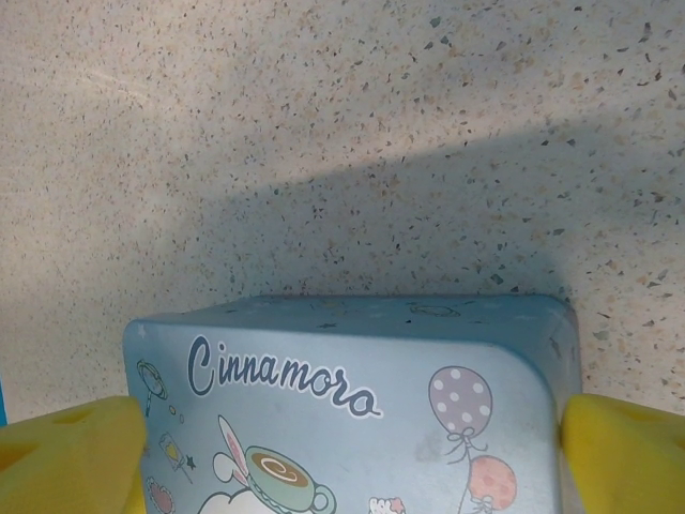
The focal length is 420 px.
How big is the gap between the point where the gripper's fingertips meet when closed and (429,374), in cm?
2.3

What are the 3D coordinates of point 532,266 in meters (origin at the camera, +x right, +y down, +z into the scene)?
(0.071, 0.002, 0.157)

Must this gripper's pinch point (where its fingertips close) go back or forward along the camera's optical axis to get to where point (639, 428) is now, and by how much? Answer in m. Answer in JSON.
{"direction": "back", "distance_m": 0.021}

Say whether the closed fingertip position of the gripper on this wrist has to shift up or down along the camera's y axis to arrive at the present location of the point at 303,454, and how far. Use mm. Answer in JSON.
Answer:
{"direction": "down", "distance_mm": 25}

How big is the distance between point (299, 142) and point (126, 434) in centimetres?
15.9

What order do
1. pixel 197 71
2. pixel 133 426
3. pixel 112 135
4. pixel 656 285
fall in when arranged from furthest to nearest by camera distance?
1. pixel 112 135
2. pixel 197 71
3. pixel 656 285
4. pixel 133 426

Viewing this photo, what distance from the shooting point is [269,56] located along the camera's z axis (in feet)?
0.71

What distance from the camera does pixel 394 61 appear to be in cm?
17.9

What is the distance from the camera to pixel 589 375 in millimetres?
150

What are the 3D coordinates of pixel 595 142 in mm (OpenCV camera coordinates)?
(86, -40, 141)

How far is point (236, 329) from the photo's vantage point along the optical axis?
5.54 inches

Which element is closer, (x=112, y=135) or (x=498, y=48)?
(x=498, y=48)

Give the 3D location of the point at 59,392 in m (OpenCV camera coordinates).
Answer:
(-0.287, 0.132, 0.418)

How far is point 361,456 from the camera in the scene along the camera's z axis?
0.12m

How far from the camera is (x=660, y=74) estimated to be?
0.13 m

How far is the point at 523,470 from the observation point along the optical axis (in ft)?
0.30

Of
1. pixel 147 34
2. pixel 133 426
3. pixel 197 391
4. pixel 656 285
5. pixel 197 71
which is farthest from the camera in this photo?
pixel 147 34

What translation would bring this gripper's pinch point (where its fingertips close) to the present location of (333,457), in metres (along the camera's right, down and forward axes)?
(-0.004, 0.023, 0.029)

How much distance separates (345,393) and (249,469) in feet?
0.18

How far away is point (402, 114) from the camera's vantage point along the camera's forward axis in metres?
0.18

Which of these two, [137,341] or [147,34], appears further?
[147,34]

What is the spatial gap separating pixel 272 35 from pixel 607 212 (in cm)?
17.8

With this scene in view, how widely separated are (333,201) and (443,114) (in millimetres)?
65

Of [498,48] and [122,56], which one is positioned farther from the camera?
[122,56]

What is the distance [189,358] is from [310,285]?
7.8 cm

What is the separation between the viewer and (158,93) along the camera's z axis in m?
0.27

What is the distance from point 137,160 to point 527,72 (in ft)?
0.85
